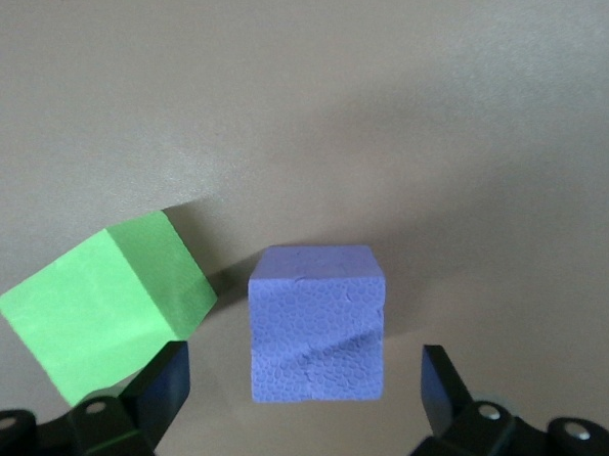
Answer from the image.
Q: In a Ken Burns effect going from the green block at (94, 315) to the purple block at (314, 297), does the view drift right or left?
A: right
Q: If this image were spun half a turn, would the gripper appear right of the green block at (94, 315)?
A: no
